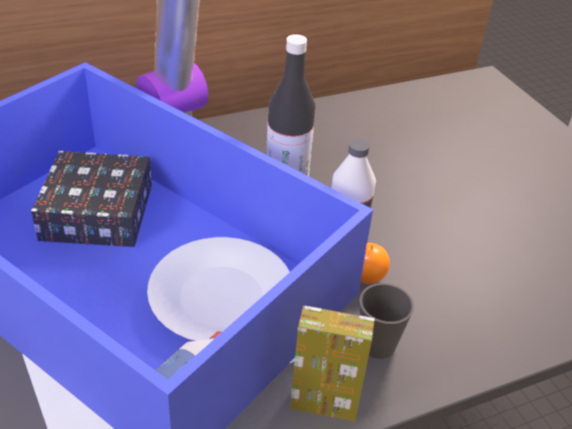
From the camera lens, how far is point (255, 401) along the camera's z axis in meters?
0.96

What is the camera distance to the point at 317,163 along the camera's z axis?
1368mm

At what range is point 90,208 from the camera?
3.709ft

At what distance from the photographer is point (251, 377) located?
92.0 centimetres

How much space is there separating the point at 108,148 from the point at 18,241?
264 millimetres

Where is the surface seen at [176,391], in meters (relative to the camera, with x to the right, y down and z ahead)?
(-0.117, 0.189, 0.771)

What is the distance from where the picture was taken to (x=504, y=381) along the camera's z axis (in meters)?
1.00

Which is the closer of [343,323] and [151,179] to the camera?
[343,323]

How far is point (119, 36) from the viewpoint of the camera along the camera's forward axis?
1.35 m

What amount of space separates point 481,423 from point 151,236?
3.666 ft

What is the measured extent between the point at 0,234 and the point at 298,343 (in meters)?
0.58

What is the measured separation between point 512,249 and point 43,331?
0.76 metres

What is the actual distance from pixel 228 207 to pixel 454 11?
2.589ft

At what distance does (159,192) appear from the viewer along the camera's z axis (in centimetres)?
127.1

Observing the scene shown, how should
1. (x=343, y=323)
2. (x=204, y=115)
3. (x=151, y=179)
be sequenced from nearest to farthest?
(x=343, y=323) < (x=151, y=179) < (x=204, y=115)

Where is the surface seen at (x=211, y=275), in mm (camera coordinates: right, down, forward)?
(-115, 95, 1119)

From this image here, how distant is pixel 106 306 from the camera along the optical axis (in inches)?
41.94

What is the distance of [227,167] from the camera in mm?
1142

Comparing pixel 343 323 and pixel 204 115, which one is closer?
pixel 343 323

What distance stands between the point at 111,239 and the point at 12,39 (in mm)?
421

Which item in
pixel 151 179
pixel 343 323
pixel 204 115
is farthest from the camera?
pixel 204 115

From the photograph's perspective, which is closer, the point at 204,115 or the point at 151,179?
the point at 151,179

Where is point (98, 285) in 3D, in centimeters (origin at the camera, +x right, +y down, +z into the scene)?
(-28.3, 10.8, 109.6)
